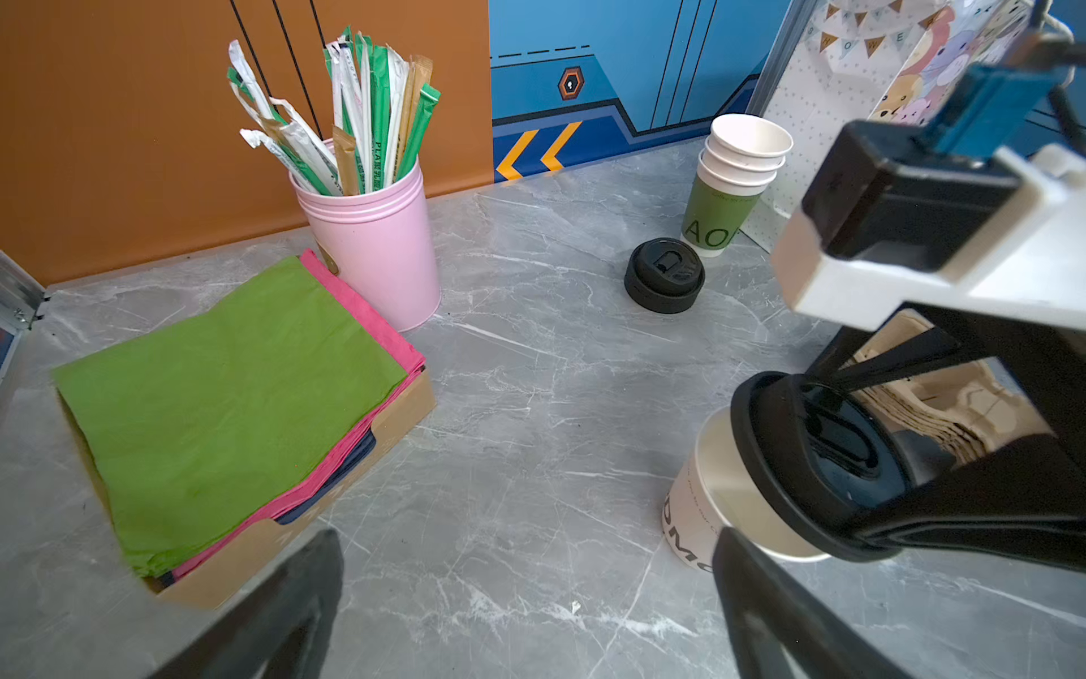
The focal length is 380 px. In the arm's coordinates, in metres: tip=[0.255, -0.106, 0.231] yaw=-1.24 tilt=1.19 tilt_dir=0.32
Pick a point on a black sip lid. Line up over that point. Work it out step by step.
Black sip lid: at (823, 459)
Spot straight below the gripper: (513, 641)
Error right in the picture ≈ 0.136 m
Error up in the picture ≈ 0.047 m
Picture right, in the arm's axes = (cos(yaw), sin(yaw)) = (cos(-1.24), sin(-1.24)) = (0.325, -0.946)
Picture up, in the arm's axes = (-sin(yaw), cos(yaw)) = (0.946, 0.325)
Move = error right * picture right + error up * picture up = 0.136 * (0.325, -0.946) + 0.047 * (0.946, 0.325) = (0.089, -0.113) m
Target = tip + move = (0.255, -0.106) + (0.089, -0.113) = (0.344, -0.219) m
Distance to move = sqrt(0.089^2 + (-0.113)^2) = 0.144 m
Already lined up (within 0.02 m)? 0.144 >= 0.02, so no
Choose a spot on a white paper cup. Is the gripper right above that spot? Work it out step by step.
White paper cup: at (693, 505)
Spot straight below the gripper: (513, 641)
Error right in the picture ≈ 0.113 m
Error up in the picture ≈ 0.058 m
Picture right, in the arm's axes = (cos(yaw), sin(yaw)) = (cos(-1.24), sin(-1.24)) = (0.325, -0.946)
Picture up, in the arm's axes = (-sin(yaw), cos(yaw)) = (0.946, 0.325)
Move = error right * picture right + error up * picture up = 0.113 * (0.325, -0.946) + 0.058 * (0.946, 0.325) = (0.092, -0.088) m
Target = tip + move = (0.255, -0.106) + (0.092, -0.088) = (0.347, -0.194) m
Distance to move = sqrt(0.092^2 + (-0.088)^2) = 0.127 m
Lined up (within 0.02 m)? 0.127 >= 0.02, so no
